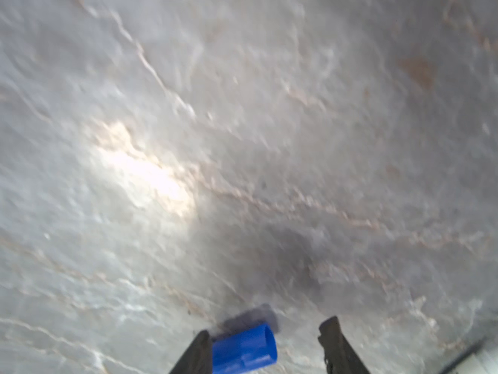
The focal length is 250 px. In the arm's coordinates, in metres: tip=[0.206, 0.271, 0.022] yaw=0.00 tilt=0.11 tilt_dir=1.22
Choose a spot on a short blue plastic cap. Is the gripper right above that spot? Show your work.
Short blue plastic cap: pixel (243, 356)
Spot straight below the gripper: (266, 329)
Error right in the image ~ -0.009 m
Error up in the image ~ -0.008 m
Image right, in the arm's axes = (cos(yaw), sin(yaw)) = (cos(0.00), sin(0.00)) = (1.000, 0.000)
Image up, in the arm's axes = (-sin(yaw), cos(yaw)) = (0.000, 1.000)
Move = error right * image right + error up * image up = -0.009 * (1.000, 0.000) + (-0.008) * (0.000, 1.000) = (-0.009, -0.008) m
Goal = tip + move = (0.206, 0.271) + (-0.009, -0.008) = (0.197, 0.263) m
Distance to move = sqrt((-0.009)**2 + (-0.008)**2) = 0.012 m
Lined up (within 0.02 m)? 0.012 < 0.02, so yes
